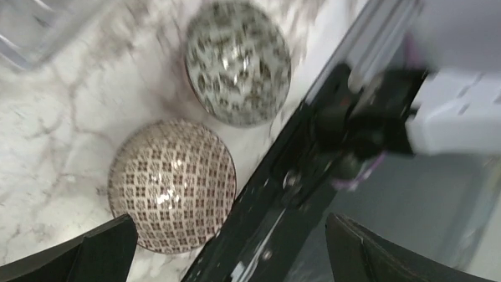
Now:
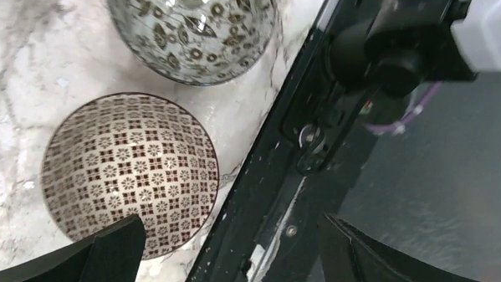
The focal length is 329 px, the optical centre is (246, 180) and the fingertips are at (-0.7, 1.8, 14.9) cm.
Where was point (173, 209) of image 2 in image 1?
[188, 219]
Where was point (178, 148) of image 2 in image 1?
[200, 171]
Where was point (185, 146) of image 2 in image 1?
[207, 169]
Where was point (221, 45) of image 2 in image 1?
[242, 101]
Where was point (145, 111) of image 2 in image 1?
[186, 137]
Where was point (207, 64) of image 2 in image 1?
[232, 111]
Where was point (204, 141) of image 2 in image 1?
[229, 168]
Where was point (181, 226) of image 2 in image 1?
[196, 232]
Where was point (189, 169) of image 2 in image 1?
[206, 188]
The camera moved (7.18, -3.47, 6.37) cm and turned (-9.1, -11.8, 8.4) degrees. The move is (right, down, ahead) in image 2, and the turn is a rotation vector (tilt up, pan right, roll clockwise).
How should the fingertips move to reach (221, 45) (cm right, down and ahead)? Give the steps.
Match in image 1: (242, 101)
Lens distortion: small
Without the rotation = (242, 101) rotated by (9.1, 11.8, -8.4) degrees = (296, 38)
Disparity in x = 296 - 221 = 75 px
Pixels from centre = 296 - 246 = 50 px
Depth = (focal length · move right - pixels from centre · move ahead) / disparity = (329 · 7.18 - 50 · 6.37) / 75 = (2362.22 - 318.5) / 75 = 2043.72 / 75 = 27.2 cm
Right of the camera = (x - centre x) · depth / focal length = (221 - 246) · 27.2 / 329 = -2.1 cm
Down from the camera = (y - centre y) · depth / focal length = (45 - 180) · 27.2 / 329 = -11.2 cm
Offset = (right, down, depth) - fingertips = (-2.1, -11.2, 27.2) - (-0.7, 1.8, 14.9) = (-1.4, -13.0, 12.3) cm
Between the fingers? no
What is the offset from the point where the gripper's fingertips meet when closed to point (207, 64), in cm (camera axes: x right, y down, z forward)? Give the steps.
Match in image 1: (232, 111)
Lens distortion: small
Without the rotation = (232, 111) rotated by (9.1, 11.8, -8.4) degrees = (287, 51)
Disparity in x = 287 - 207 = 80 px
Pixels from centre = 287 - 246 = 41 px
Depth = (focal length · move right - pixels from centre · move ahead) / disparity = (329 · 7.18 - 41 · 6.37) / 80 = (2362.22 - 261.17) / 80 = 2101.05 / 80 = 26.3 cm
Right of the camera = (x - centre x) · depth / focal length = (207 - 246) · 26.3 / 329 = -3.1 cm
Down from the camera = (y - centre y) · depth / focal length = (64 - 180) · 26.3 / 329 = -9.3 cm
Offset = (right, down, depth) - fingertips = (-3.1, -9.3, 26.3) - (-0.7, 1.8, 14.9) = (-2.4, -11.1, 11.4) cm
Between the fingers? no
